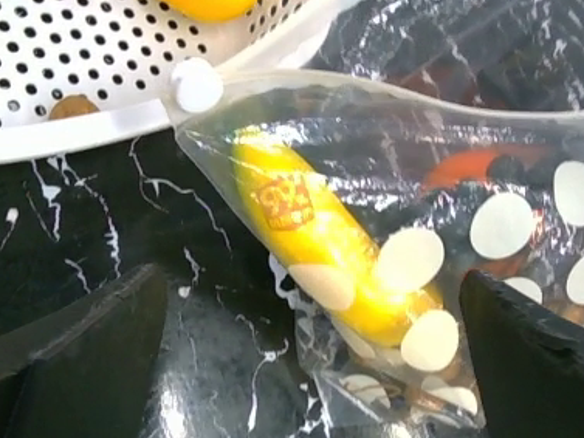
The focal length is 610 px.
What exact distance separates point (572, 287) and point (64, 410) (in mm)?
242

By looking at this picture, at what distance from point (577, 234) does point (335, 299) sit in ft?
0.368

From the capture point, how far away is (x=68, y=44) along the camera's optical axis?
1.046ft

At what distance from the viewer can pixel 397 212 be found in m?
0.240

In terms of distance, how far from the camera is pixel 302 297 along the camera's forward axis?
1.122 feet

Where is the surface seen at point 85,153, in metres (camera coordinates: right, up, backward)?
(-0.106, 0.033, -0.315)

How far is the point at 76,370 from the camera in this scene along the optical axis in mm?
91

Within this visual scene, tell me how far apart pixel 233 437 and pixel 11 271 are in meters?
0.135

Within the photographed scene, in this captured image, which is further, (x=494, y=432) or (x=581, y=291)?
(x=581, y=291)

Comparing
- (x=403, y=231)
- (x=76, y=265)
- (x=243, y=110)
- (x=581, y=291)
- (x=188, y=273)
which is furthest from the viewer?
(x=188, y=273)

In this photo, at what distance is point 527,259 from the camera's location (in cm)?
25.7

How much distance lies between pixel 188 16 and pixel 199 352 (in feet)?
0.583

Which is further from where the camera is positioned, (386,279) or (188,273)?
(188,273)

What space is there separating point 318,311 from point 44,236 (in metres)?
0.150

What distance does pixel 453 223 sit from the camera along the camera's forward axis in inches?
9.62

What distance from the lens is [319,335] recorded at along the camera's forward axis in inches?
13.39

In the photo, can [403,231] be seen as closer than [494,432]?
No

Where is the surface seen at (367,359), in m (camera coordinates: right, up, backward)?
(0.035, -0.065, -0.276)

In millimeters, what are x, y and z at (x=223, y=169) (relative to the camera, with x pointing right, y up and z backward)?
(-25, 18, -226)

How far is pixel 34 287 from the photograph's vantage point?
291 mm

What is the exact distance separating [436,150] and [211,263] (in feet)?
0.466

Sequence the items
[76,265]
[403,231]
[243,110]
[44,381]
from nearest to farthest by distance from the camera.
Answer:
[44,381] < [243,110] < [403,231] < [76,265]

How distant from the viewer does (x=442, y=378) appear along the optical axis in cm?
26.1
